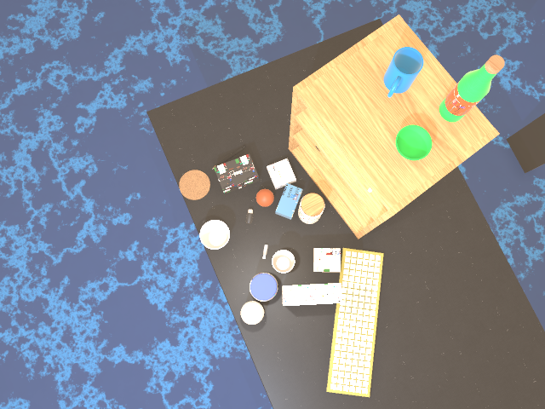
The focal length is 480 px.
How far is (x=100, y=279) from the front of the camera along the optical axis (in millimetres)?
2255

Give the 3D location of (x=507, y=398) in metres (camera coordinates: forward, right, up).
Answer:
(1.410, 0.716, -0.592)

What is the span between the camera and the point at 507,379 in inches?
55.90

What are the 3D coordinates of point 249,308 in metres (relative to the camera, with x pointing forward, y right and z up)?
(1.350, -0.063, -0.293)

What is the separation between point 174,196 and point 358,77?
1420 millimetres

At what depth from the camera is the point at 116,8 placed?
2512 millimetres

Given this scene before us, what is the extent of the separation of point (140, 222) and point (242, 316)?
1120mm

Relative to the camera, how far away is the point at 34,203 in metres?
2.33

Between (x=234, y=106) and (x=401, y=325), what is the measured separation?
2.911 feet

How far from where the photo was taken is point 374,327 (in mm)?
1440

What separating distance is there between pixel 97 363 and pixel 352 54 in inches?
70.90

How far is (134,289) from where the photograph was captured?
7.364 ft

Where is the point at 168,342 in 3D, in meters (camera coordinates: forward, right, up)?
(2.198, -0.473, -0.631)

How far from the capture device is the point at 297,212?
1523mm

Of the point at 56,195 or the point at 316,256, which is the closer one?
the point at 316,256

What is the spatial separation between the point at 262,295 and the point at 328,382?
345mm

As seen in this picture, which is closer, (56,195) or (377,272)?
(377,272)

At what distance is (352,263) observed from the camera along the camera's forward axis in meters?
1.48

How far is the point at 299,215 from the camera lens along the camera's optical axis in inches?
58.51

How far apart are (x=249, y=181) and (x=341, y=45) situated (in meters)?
0.58
